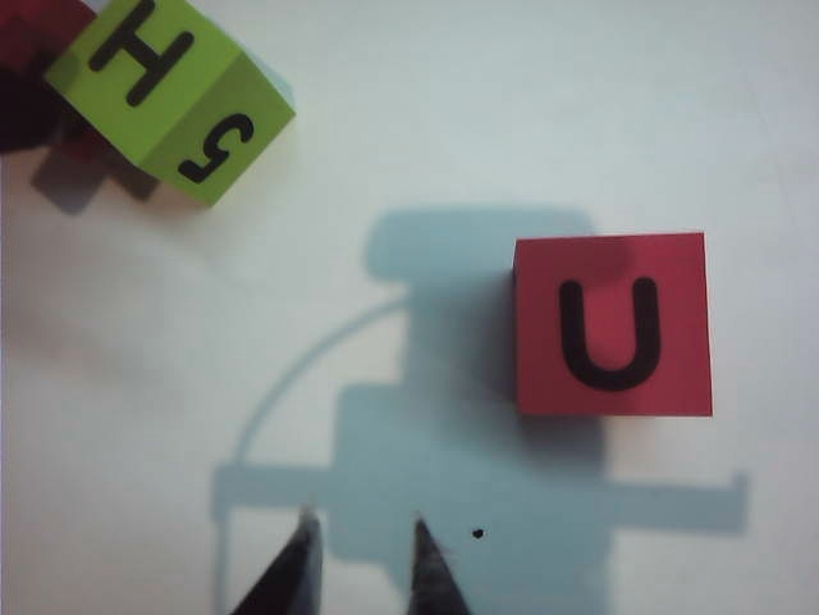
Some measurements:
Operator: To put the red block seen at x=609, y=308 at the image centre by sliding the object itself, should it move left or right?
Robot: left
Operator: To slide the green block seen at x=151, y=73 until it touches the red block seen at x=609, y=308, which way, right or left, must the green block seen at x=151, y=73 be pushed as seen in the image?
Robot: right
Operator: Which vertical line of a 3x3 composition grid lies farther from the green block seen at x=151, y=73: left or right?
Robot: right
